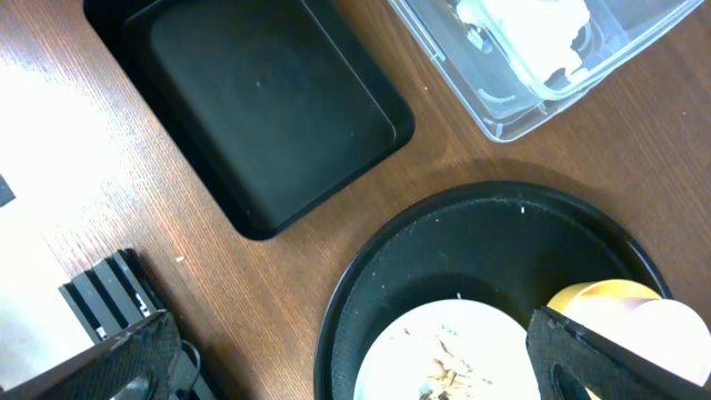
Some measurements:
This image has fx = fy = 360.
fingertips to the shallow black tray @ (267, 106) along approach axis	11.4 inches
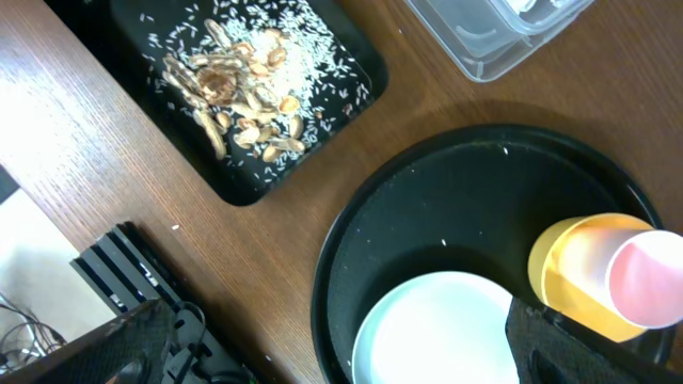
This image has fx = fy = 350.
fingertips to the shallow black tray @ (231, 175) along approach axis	9.6 inches
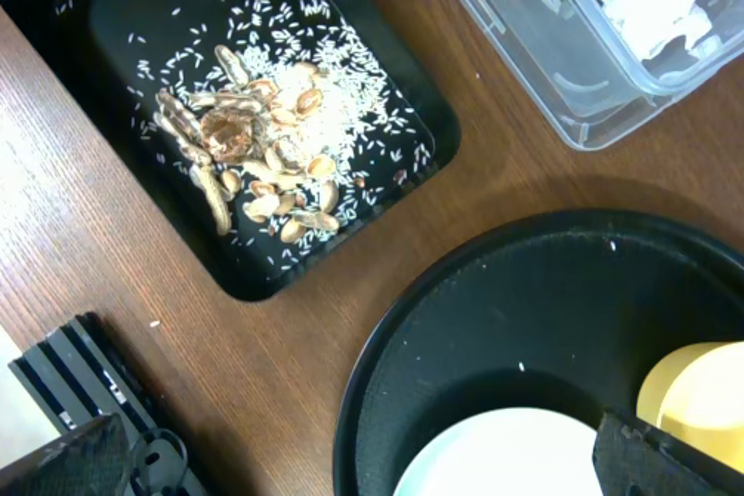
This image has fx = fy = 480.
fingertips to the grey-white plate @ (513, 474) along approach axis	7.2 inches
